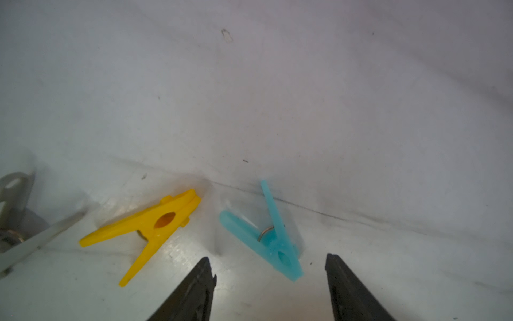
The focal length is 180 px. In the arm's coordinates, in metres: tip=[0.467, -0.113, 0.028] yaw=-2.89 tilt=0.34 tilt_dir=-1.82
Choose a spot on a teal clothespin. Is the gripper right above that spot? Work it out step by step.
Teal clothespin: pixel (273, 244)
Going straight down, the gripper lands at: (260, 252)
Gap right in the picture ≈ 0.008 m
Gap up in the picture ≈ 0.003 m
Picture right, in the arm's axes = (cos(yaw), sin(yaw)) = (cos(-2.89), sin(-2.89)) = (-0.969, -0.249)
Picture up, in the arm's axes = (-sin(yaw), cos(yaw)) = (0.249, -0.969)
Move = gap right × picture right + gap up × picture up = 0.008 × (-0.969, -0.249) + 0.003 × (0.249, -0.969) = (-0.007, -0.005) m
New position = tip + move = (0.467, -0.113) + (-0.007, -0.005) = (0.460, -0.118) m
Length of the move = √((-0.007)² + (-0.005)²) = 0.009 m
Lined up (within 0.02 m)? 0.009 < 0.02, so yes
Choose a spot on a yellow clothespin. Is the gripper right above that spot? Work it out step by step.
Yellow clothespin: pixel (155, 225)
Going straight down, the gripper lands at: (260, 252)
Gap right in the picture ≈ -0.054 m
Gap up in the picture ≈ 0.020 m
Picture right, in the arm's axes = (cos(yaw), sin(yaw)) = (cos(-2.89), sin(-2.89)) = (-0.969, -0.249)
Picture up, in the arm's axes = (-sin(yaw), cos(yaw)) = (0.249, -0.969)
Move = gap right × picture right + gap up × picture up = -0.054 × (-0.969, -0.249) + 0.020 × (0.249, -0.969) = (0.057, -0.006) m
New position = tip + move = (0.467, -0.113) + (0.057, -0.006) = (0.524, -0.119) m
Length of the move = √(0.057² + (-0.006)²) = 0.057 m
Lined up (within 0.02 m)? 0.057 ≥ 0.02, so no
